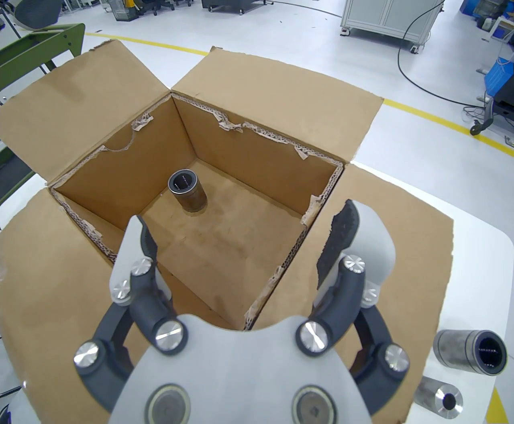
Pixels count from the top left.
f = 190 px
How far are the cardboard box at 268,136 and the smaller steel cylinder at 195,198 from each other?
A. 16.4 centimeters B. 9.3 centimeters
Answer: A.
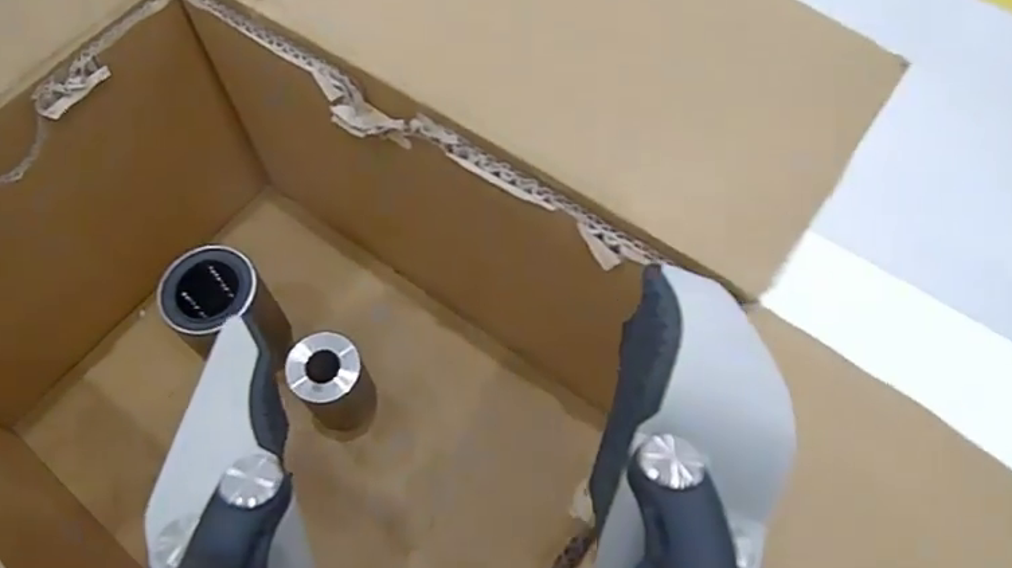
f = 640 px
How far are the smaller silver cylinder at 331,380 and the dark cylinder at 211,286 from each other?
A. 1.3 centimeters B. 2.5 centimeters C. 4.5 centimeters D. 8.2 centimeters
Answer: D.
